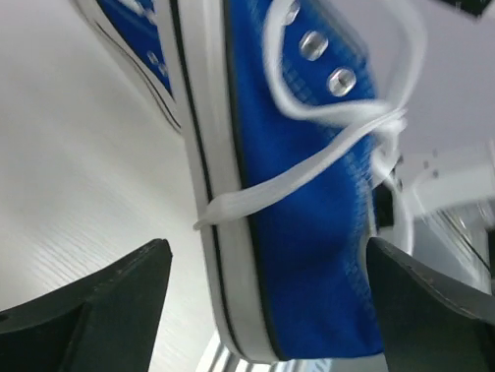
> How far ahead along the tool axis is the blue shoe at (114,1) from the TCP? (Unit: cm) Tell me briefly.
Something like 34.6 centimeters.
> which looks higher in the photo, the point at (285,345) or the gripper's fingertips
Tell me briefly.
In the photo, the gripper's fingertips appear higher than the point at (285,345).
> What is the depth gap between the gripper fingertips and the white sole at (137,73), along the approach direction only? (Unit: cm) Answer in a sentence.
That'd be 32.3 centimeters.
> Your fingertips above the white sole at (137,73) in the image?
No.
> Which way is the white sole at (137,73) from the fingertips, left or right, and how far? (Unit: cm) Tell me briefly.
15.4 centimeters left, approximately.
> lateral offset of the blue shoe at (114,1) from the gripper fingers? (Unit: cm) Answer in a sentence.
It's 16.7 centimeters left.
